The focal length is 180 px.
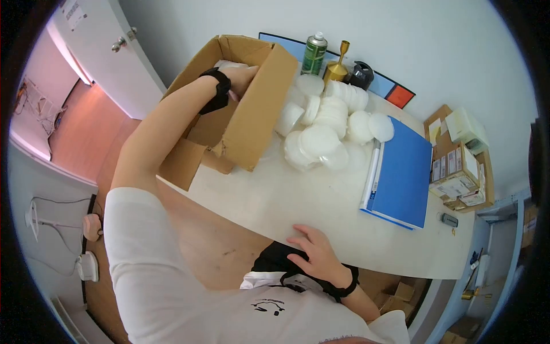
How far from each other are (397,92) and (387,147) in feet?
1.060

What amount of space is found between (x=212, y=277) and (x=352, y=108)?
4.287ft

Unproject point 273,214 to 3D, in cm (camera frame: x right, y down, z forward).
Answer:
(-0.4, 12.5, 42.6)

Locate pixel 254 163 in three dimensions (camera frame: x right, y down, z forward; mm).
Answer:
(-41, -1, 338)

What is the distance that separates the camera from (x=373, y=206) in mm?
396

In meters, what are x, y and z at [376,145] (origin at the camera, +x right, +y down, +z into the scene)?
(0.313, -0.058, 0.477)

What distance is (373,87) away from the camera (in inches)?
21.60

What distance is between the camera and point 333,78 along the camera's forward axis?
1.559 feet

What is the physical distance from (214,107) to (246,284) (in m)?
0.560

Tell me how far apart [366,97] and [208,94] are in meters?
0.437

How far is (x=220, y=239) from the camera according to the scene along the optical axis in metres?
1.068

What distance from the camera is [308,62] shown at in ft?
1.594

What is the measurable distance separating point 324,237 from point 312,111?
1.019 feet

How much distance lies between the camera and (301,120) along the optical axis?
0.453m

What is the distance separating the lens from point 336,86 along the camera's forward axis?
43.9 centimetres

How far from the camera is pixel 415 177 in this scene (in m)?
0.407

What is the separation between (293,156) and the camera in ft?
1.391

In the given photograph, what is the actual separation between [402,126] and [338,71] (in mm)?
272
